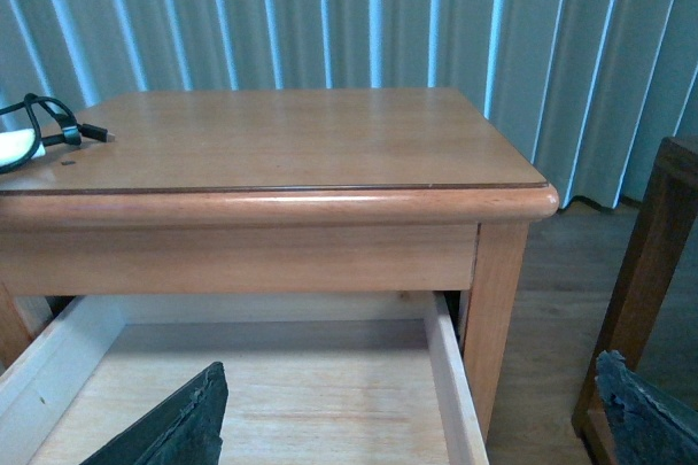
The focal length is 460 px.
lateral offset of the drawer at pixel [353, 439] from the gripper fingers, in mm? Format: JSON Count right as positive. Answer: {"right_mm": -21}
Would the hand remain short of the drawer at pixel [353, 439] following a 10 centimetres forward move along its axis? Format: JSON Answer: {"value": true}
